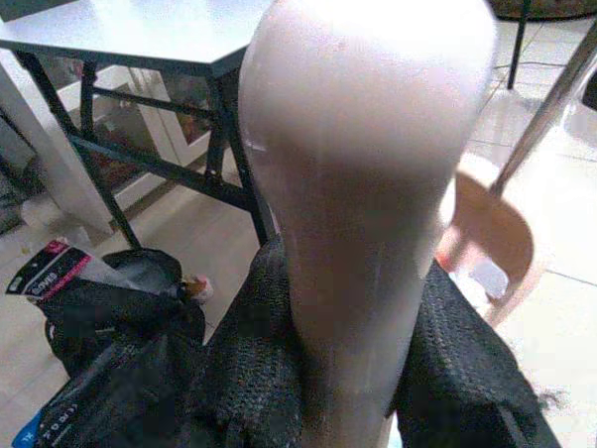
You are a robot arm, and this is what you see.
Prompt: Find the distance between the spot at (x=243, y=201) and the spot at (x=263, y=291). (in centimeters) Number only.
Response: 54.0

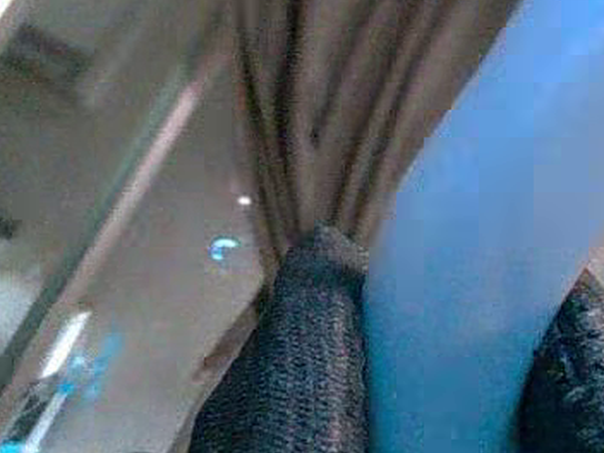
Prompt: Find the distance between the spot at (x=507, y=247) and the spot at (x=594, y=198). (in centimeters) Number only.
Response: 1.1

